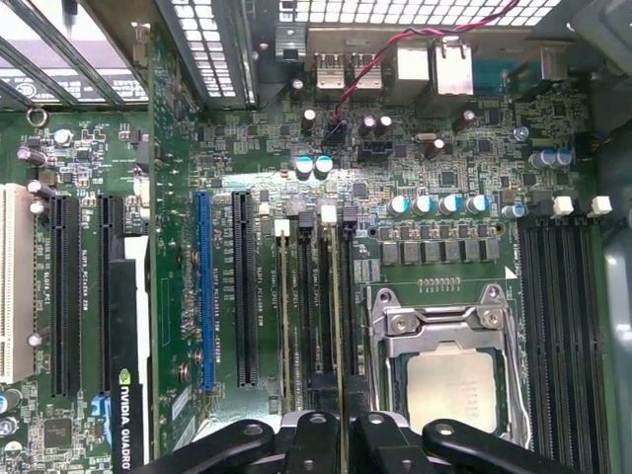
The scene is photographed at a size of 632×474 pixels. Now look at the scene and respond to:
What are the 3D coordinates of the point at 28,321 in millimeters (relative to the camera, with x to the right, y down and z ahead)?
(-127, 35, 172)

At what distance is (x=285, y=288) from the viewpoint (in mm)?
182

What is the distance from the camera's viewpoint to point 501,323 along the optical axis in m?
0.192

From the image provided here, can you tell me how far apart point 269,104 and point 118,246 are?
4.30 inches

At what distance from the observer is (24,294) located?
0.171 meters

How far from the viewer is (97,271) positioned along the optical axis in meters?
0.181

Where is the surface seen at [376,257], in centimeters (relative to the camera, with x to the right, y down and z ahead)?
(3.1, 0.7, 19.4)

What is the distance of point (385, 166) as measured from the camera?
0.197 meters

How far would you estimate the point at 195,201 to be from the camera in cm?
17.0

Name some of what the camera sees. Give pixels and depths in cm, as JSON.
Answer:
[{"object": "processor socket", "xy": [452, 388], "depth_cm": 18.5}]

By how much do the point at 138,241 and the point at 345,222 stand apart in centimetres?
8.8

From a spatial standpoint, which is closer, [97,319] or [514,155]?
[97,319]

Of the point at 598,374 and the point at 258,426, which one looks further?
the point at 598,374

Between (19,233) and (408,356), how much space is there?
0.185 meters

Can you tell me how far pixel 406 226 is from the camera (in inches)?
7.70

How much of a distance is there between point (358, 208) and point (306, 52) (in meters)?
0.076

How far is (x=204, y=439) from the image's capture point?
0.322ft

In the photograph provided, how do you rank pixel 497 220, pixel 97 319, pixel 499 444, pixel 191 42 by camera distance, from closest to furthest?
pixel 499 444 → pixel 191 42 → pixel 97 319 → pixel 497 220
